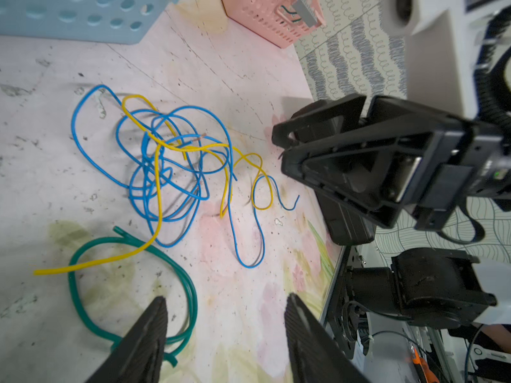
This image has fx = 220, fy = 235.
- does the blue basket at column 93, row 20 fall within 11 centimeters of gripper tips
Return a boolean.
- False
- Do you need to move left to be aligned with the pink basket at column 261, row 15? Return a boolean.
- False
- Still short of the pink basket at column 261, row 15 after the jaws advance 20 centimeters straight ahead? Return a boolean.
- True
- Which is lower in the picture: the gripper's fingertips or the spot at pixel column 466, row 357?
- The spot at pixel column 466, row 357
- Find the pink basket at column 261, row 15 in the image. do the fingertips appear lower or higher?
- Lower
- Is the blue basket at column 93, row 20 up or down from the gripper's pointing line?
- Up
